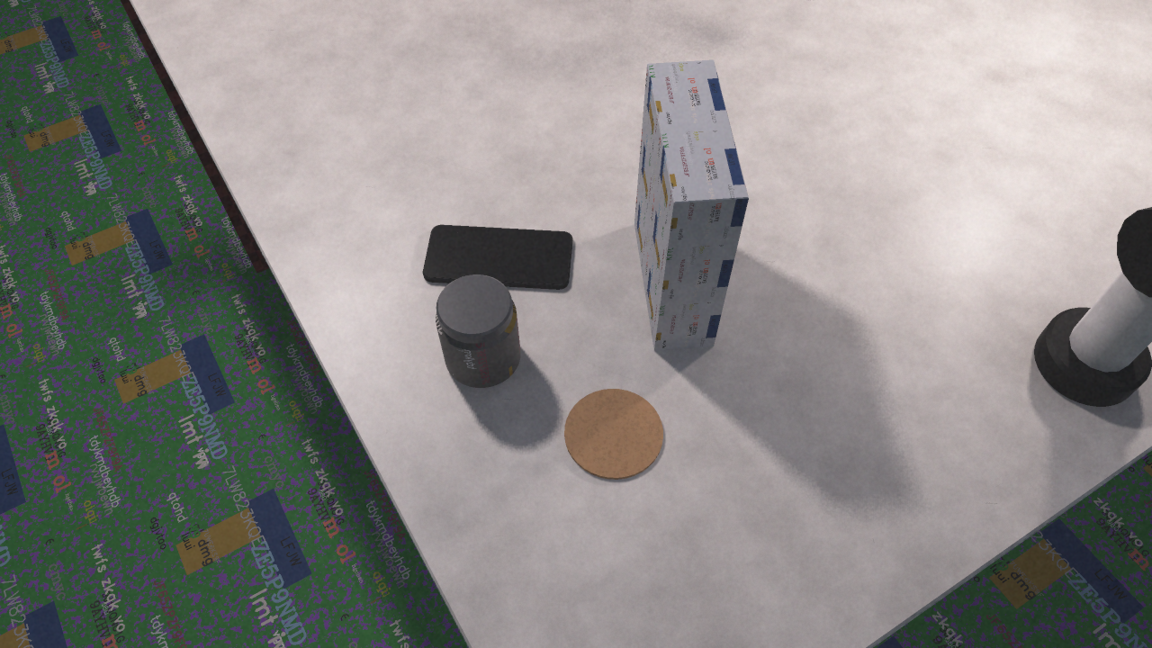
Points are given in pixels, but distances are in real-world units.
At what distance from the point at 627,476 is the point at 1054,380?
0.426 meters

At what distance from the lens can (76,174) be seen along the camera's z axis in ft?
6.731

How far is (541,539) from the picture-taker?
793mm

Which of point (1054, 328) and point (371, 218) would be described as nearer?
point (1054, 328)

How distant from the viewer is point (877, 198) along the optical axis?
3.320 feet

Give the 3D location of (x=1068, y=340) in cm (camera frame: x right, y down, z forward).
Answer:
(47.7, 1.6, 86.5)

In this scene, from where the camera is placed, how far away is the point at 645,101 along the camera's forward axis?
831 millimetres

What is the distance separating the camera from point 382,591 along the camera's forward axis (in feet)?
4.988

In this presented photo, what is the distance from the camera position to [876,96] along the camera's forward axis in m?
1.104

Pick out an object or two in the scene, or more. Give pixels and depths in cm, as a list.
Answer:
- box (687, 202): 71.5 cm
- phone (499, 256): 95.8 cm

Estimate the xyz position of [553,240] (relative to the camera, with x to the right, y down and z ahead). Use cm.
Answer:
(-2.5, -9.0, 96.9)

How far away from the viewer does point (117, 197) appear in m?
2.012

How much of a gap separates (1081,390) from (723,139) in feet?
1.404

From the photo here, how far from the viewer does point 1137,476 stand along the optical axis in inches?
64.28

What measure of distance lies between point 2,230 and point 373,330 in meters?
1.496

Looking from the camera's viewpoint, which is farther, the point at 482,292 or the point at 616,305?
the point at 616,305

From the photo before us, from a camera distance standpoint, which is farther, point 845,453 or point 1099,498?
point 1099,498

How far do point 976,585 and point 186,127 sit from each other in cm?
156.7
